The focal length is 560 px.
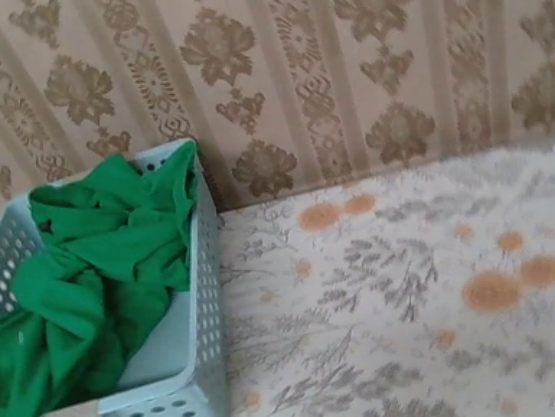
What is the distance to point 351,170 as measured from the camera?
1.943 ft

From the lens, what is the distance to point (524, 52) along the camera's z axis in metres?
0.513

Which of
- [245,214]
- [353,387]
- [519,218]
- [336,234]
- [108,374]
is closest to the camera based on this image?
[353,387]

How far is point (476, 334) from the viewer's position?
1.283 feet

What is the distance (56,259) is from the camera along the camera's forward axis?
18.23 inches

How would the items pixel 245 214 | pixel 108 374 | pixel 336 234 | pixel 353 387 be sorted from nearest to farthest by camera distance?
1. pixel 353 387
2. pixel 108 374
3. pixel 336 234
4. pixel 245 214

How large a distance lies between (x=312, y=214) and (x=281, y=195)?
0.241 feet

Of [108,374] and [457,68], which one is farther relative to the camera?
[457,68]

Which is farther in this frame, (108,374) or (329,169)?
(329,169)

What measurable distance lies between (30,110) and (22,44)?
0.067 meters

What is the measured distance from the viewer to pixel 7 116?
554mm

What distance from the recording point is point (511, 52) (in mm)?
513

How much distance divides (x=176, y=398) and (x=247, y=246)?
21.1cm

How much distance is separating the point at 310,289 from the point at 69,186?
0.249 meters

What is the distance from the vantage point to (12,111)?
55.0cm

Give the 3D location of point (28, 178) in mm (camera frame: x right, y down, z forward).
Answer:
(-266, -32, 599)

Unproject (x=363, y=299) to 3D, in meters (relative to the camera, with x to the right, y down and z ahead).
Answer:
(0.069, 0.073, 0.446)

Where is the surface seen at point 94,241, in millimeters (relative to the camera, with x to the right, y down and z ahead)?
(-152, 28, 465)

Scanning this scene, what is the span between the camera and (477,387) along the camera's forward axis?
1.182 ft

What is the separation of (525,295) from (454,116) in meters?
0.213

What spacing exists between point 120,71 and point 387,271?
30.2 cm

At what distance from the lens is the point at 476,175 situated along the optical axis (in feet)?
1.703
